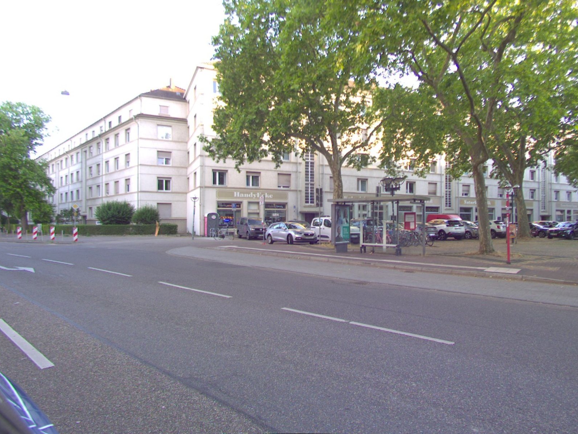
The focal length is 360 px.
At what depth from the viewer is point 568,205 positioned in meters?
60.7

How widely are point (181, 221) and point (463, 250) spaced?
111 ft

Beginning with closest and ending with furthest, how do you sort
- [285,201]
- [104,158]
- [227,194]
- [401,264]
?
[401,264], [227,194], [285,201], [104,158]

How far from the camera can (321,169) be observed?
41391 millimetres

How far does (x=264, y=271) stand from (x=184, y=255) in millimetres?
6365

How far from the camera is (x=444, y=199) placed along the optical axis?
161 feet

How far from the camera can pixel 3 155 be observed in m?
45.3

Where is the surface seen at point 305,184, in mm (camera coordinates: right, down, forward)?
(1944, -3572, 41077)

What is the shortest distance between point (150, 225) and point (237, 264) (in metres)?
25.9

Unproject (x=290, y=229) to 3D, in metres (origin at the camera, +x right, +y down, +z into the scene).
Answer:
(0.16, 0.79, 24.38)

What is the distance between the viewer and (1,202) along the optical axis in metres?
54.5

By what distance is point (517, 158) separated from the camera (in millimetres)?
30005

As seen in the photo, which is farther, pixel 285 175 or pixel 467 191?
pixel 467 191

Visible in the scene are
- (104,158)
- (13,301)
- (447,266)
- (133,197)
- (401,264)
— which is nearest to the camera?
(13,301)

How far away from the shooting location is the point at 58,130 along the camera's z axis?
172ft

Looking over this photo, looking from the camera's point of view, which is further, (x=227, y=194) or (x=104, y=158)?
(x=104, y=158)

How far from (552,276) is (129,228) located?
34213mm

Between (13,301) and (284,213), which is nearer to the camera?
(13,301)

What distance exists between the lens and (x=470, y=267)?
11754 mm

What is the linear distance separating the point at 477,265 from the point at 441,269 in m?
1.42

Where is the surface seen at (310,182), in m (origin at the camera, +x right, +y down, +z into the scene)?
(2.50, -3.84, 41.36)

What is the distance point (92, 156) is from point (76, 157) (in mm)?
8860

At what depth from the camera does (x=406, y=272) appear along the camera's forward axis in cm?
1200
